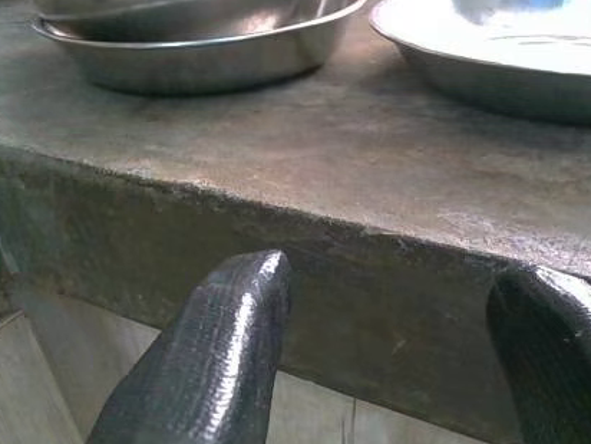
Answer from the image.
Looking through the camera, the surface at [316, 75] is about 11.5 in away.
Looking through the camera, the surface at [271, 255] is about 4.0 in away.
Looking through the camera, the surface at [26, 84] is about 12.5 in away.
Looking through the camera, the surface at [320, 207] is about 7.2 in away.
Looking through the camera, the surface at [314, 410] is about 10.7 in away.
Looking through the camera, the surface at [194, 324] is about 2.9 in away.
